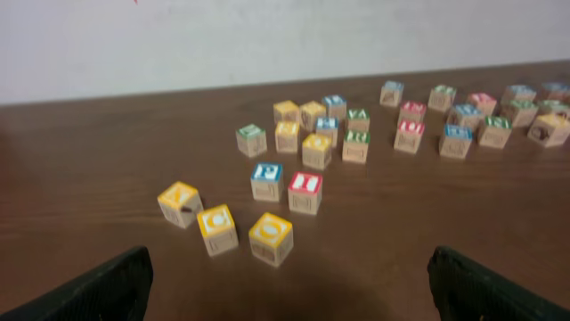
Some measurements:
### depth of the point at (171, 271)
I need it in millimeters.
260 millimeters

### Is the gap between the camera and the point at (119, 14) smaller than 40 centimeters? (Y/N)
N

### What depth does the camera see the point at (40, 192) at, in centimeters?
35.5 centimeters

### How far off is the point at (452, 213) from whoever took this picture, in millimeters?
300 millimeters

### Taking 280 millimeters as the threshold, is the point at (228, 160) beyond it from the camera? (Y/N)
Y

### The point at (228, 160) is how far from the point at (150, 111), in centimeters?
22.7 centimeters

